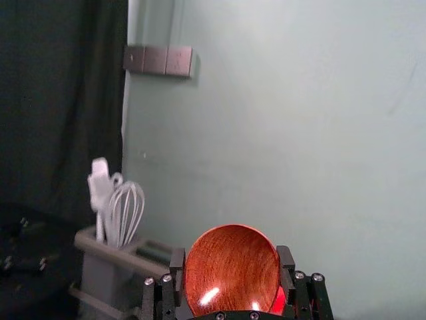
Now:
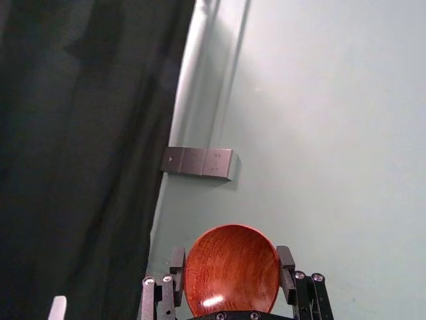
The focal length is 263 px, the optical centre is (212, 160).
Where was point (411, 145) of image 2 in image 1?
[339, 46]
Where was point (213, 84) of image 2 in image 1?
out of view
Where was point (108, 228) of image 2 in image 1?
[81, 125]
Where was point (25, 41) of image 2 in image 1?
out of view
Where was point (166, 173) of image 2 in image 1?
[128, 70]
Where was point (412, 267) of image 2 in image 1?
[324, 139]
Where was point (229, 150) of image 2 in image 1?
[189, 48]
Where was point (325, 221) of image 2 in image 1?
[269, 109]
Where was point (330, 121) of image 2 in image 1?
[280, 21]
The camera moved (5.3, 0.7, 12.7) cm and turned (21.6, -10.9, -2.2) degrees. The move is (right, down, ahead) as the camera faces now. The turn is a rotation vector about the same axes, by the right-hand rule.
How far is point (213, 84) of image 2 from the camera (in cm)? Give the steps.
Match in image 1: out of view, so can't triangulate
Depth by eye ≈ 90.3 cm
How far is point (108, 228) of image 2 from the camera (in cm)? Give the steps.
Match in image 1: (81, 125)
Lens distortion: small
Corrected for the turn = (81, 125) rotated by (-21.6, 10.9, 2.2) degrees = (137, 221)
Disparity in x = 137 - 108 = 29 px
Pixels from centre = 137 - 212 = -75 px
Depth = (focal length * move right - pixels from centre * move ahead) / disparity = (263 * 5.3 - (-75) * 12.7) / 29 = (1393.9 - (-952.5)) / 29 = 2346.4 / 29 = 80.9 cm
